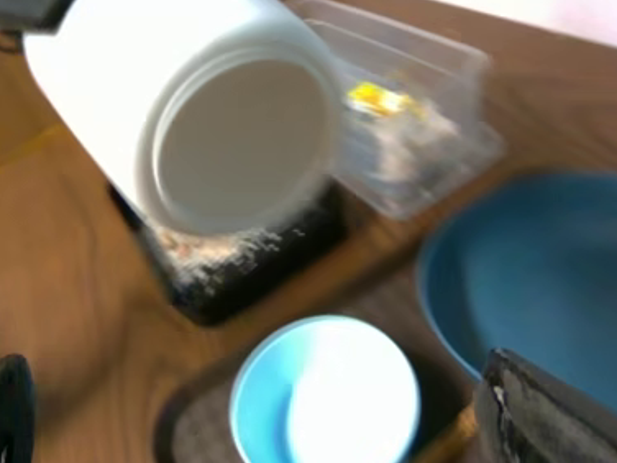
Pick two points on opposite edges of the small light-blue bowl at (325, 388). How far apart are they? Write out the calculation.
Physical size: about 12.2 cm
Edge pixels: (230, 407), (419, 407)
Apparent size = 419 - 230 = 189 px
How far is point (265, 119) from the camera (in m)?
0.12
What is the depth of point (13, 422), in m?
0.10
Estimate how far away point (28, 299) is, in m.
0.60
